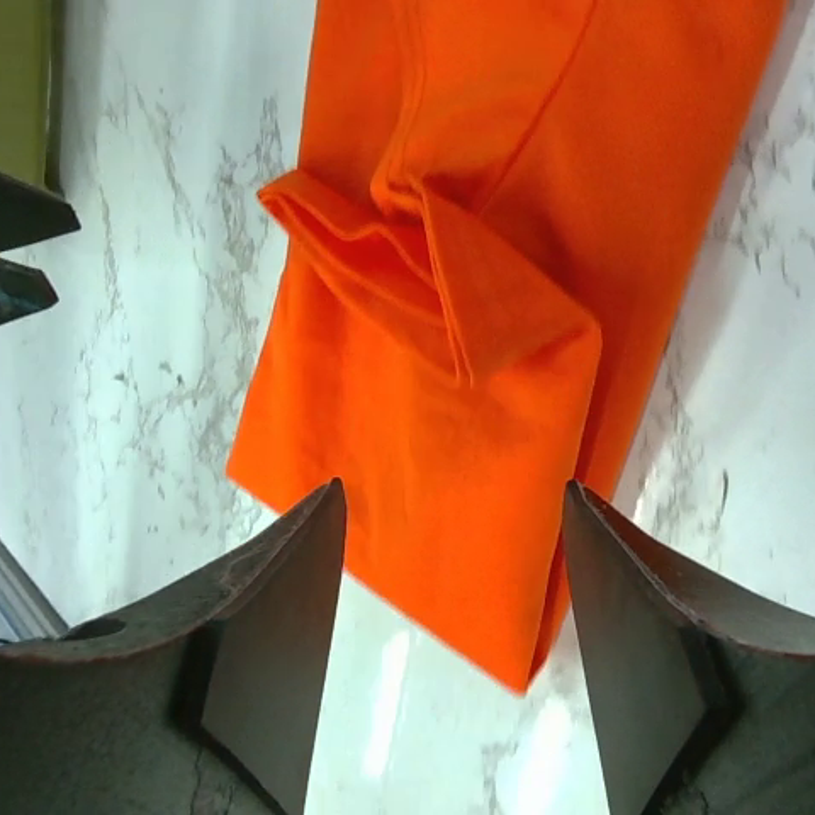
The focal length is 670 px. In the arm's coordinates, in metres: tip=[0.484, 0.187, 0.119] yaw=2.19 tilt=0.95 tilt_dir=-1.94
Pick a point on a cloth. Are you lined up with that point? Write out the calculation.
Cloth: pixel (494, 202)
Where the gripper would land, going straight down: (626, 443)
Gap right in the image ≈ -0.039 m
Gap up in the image ≈ 0.081 m
Image right, in the arm's axes = (cos(yaw), sin(yaw)) = (cos(2.19), sin(2.19)) = (-0.580, 0.814)
Image up, in the arm's axes = (-sin(yaw), cos(yaw)) = (-0.814, -0.580)
Move = gap right × image right + gap up × image up = -0.039 × (-0.580, 0.814) + 0.081 × (-0.814, -0.580) = (-0.043, -0.079) m
New position = tip + move = (0.484, 0.187) + (-0.043, -0.079) = (0.441, 0.108) m
Length of the move = √((-0.043)² + (-0.079)²) = 0.090 m
Lined up (within 0.02 m)? 0.090 ≥ 0.02, so no
